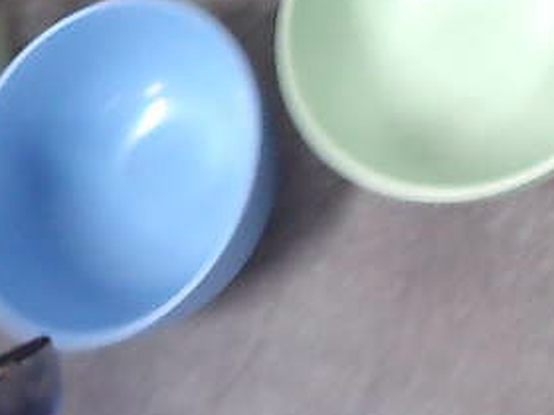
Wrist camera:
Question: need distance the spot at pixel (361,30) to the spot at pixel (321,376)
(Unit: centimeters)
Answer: 13.8 centimeters

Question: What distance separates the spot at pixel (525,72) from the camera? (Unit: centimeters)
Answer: 33.3 centimeters

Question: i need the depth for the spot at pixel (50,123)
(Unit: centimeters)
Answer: 41.3 centimeters

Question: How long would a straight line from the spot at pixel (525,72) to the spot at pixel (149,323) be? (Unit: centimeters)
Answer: 16.8 centimeters

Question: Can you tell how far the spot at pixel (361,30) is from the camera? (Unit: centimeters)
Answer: 35.4 centimeters

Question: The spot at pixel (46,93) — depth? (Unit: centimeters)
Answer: 40.7 centimeters

